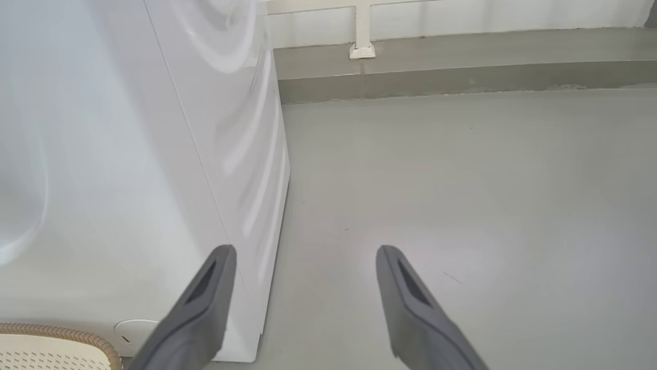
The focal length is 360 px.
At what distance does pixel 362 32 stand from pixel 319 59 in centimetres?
13.5

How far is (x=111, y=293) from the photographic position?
31.9 cm

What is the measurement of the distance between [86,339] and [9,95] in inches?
9.87

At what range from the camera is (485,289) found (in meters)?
0.515

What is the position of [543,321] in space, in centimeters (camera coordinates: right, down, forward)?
(28.4, 18.0, 47.1)

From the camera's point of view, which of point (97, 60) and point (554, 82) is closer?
point (97, 60)

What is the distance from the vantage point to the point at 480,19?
1.139 meters

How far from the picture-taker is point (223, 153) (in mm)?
339

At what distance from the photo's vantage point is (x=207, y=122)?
302 mm

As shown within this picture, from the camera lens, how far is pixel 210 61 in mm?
317

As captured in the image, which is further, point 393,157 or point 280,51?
point 280,51

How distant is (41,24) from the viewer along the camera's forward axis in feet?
0.565

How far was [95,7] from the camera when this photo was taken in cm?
17.1

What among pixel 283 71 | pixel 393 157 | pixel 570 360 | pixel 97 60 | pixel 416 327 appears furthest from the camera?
pixel 283 71

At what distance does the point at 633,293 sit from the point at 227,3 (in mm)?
632

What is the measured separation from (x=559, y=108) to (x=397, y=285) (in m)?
0.992

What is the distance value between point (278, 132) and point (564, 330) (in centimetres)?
51.0

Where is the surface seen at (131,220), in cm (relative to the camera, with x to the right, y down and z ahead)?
(-15.0, 2.6, 25.5)

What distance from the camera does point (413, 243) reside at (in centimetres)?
59.1

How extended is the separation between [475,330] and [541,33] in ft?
3.242

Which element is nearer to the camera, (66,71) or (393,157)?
(66,71)

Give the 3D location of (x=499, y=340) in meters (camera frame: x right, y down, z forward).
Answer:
(0.220, 0.199, 0.452)

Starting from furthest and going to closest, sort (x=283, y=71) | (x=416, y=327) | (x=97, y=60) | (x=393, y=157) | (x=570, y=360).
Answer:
(x=283, y=71)
(x=393, y=157)
(x=570, y=360)
(x=97, y=60)
(x=416, y=327)
